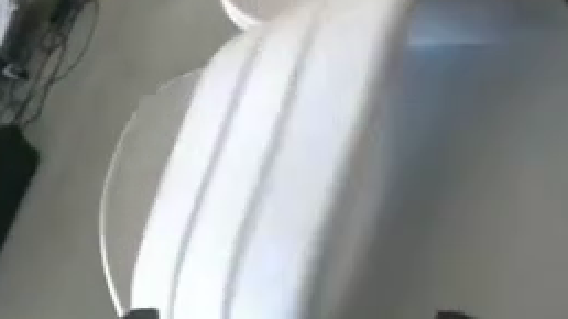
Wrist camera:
Question: How far off is point 82,75 from whoever took this picture? In m, please. Leave out the unit.
Answer: 2.73

Question: Find the depth of point 31,234. In m, please. Leave out the unit.
Answer: 2.45

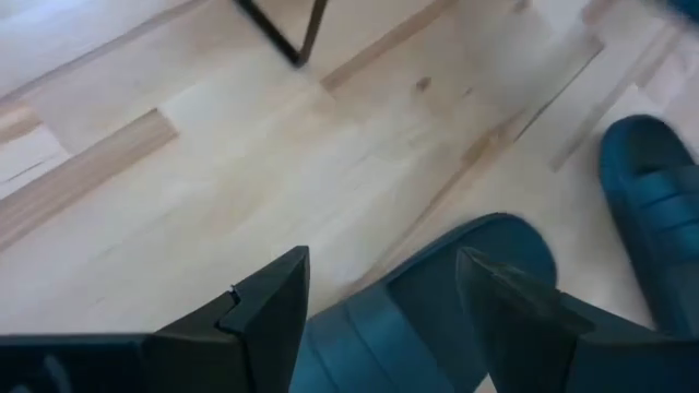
Question: How far off is point 249,202 from whoever took this picture? In m, please. Leave out the unit.
Answer: 0.23

Question: Find the depth of point 137,108. In m, please. Leave out the unit.
Answer: 0.22

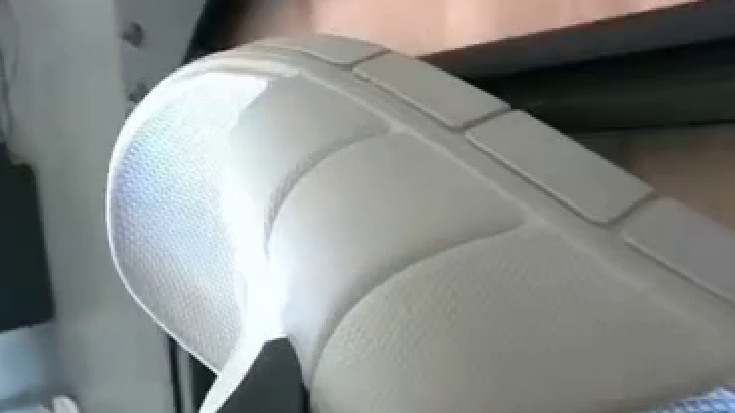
Question: How far off is point 143,3 from whoever took this picture? In m, please. Leave out the unit.
Answer: 0.22

Question: Find the depth of point 621,85. In m, please. Leave out the unit.
Answer: 0.13

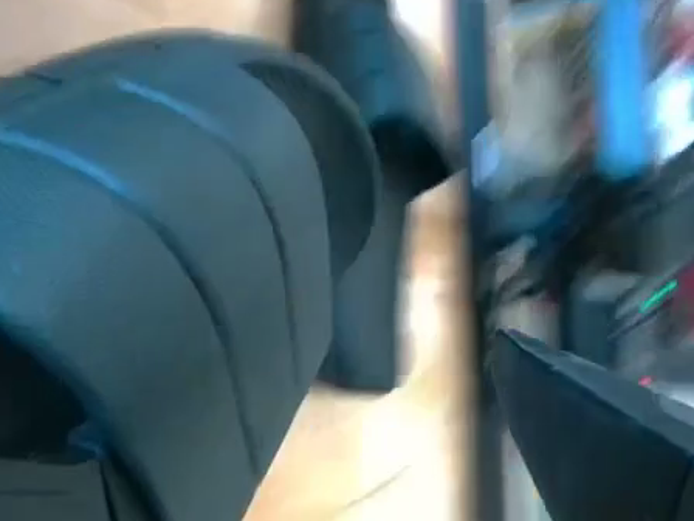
Question: How far off is point 371,41 from whoever took this picture? In m, please. Leave out the unit.
Answer: 0.25

Question: Find the depth of point 496,228. In m, please. Leave out the unit.
Answer: 0.45

